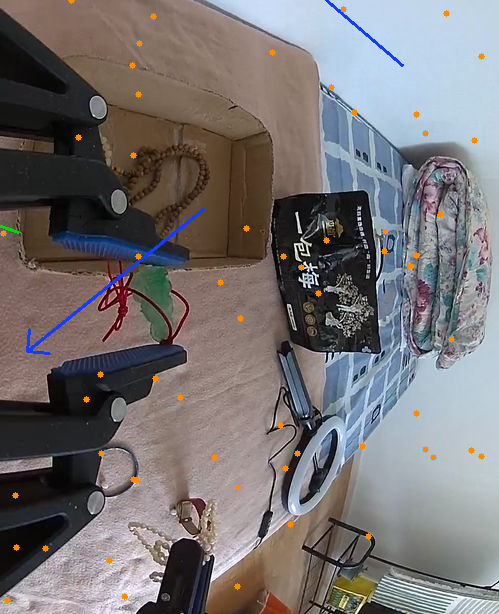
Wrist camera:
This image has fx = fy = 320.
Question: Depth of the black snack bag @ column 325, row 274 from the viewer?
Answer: Around 429 millimeters

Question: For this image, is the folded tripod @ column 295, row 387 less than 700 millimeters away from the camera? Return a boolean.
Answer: True

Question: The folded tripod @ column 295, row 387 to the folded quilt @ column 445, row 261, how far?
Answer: Around 766 millimeters

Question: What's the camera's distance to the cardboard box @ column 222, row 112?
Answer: Around 296 millimeters

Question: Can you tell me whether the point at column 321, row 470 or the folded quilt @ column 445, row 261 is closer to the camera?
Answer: The point at column 321, row 470

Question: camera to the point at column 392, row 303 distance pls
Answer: Around 956 millimeters

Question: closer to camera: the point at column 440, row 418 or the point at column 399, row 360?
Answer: The point at column 399, row 360

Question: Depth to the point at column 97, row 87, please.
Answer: Around 207 millimeters

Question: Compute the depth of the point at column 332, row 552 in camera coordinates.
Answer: Around 1838 millimeters

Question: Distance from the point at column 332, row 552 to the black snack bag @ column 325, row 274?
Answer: Around 2469 millimeters

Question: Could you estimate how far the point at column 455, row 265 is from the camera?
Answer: Around 893 millimeters

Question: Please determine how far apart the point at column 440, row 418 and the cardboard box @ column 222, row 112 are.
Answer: Around 1761 millimeters

